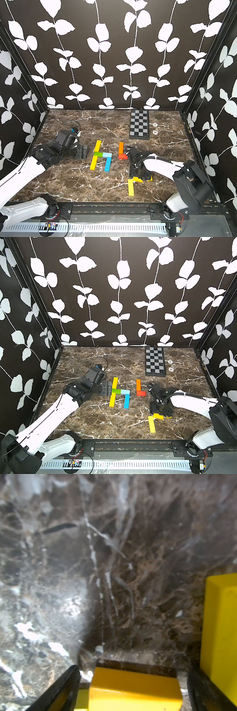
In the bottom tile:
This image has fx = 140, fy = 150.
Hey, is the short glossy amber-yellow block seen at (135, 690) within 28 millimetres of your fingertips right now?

Yes

